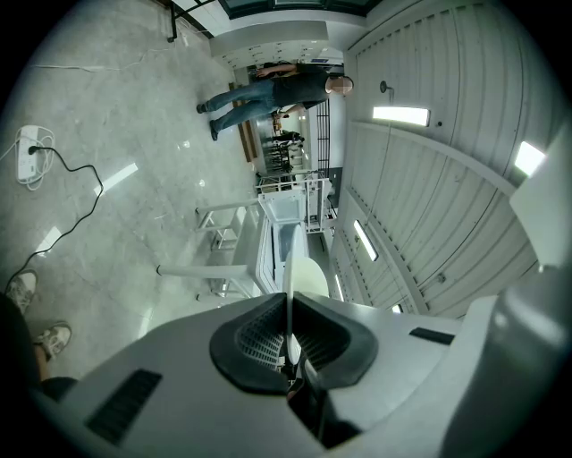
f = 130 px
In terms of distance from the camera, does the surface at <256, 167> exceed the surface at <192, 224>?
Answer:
yes
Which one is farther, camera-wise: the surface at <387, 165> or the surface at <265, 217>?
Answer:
the surface at <387, 165>
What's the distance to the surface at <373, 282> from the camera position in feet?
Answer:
10.0 feet
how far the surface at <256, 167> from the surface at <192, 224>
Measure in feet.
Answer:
9.2 feet
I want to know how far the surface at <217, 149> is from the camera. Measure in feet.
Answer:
5.3 feet
